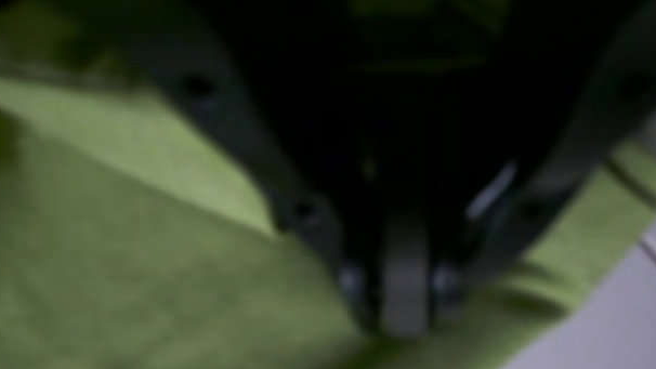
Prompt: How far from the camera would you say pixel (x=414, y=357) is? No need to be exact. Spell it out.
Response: eleven centimetres

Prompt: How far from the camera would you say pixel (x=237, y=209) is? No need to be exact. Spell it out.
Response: twelve centimetres

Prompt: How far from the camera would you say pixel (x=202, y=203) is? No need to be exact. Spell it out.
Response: twelve centimetres

